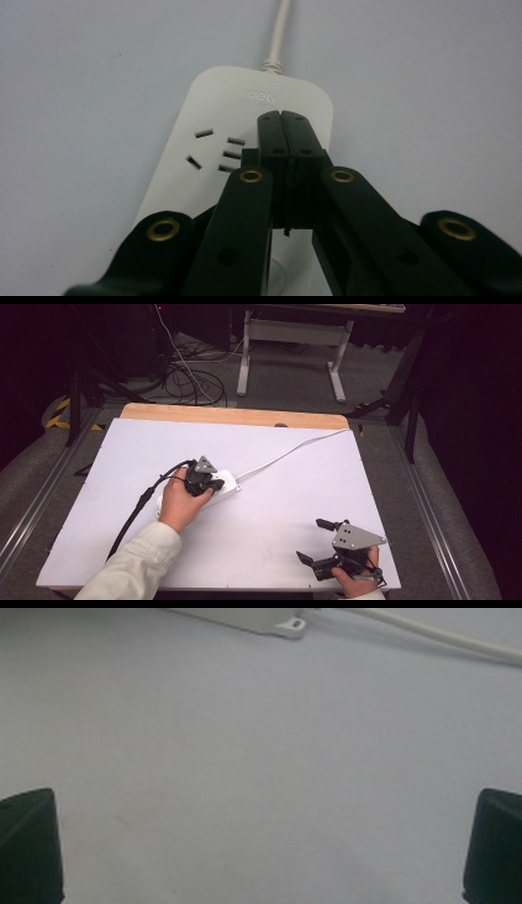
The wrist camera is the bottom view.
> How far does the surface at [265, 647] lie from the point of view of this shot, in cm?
Around 30.2 centimeters.
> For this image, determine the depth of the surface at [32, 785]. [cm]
I'd estimate 19.3 centimeters.
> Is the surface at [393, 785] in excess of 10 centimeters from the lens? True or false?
True
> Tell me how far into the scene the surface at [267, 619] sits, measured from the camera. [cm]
Its depth is about 30.5 centimeters.
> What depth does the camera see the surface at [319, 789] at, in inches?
8.4 inches.
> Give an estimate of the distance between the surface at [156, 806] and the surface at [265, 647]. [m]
roughly 0.150 meters
